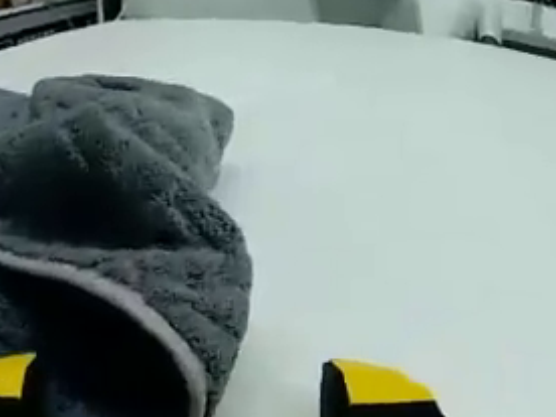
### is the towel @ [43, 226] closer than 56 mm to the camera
no

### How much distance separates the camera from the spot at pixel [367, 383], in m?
0.097 m

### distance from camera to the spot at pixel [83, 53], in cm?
64.7 cm

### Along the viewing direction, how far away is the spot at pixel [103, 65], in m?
0.562 m

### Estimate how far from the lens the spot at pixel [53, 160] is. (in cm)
13.8 cm

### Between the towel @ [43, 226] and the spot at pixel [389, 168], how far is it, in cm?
22.6 cm

